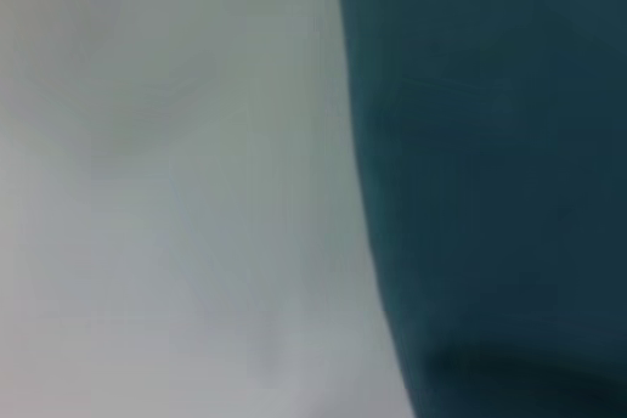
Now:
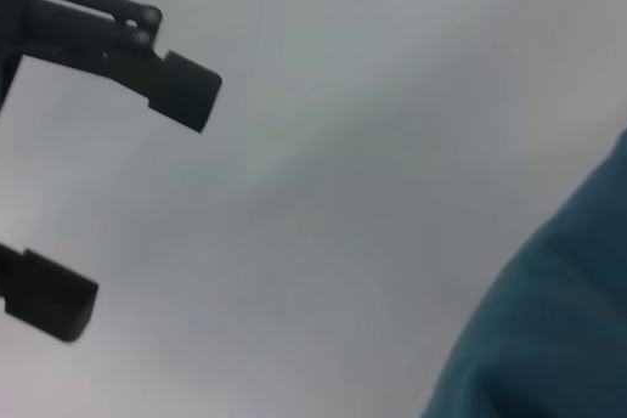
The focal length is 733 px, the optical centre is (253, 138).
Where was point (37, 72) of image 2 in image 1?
out of view
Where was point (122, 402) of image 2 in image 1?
out of view
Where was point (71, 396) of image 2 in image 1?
out of view
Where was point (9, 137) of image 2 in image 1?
out of view
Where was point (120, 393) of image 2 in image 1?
out of view
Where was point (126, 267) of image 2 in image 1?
out of view
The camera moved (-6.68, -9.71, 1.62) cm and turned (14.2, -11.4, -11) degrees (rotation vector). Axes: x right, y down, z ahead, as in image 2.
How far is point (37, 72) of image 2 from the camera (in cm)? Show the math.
Same point in image 1: out of view, so can't triangulate
Estimated depth ≈ 38.8 cm
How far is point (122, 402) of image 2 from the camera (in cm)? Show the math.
Same point in image 1: out of view, so can't triangulate
Estimated depth ≈ 29.5 cm
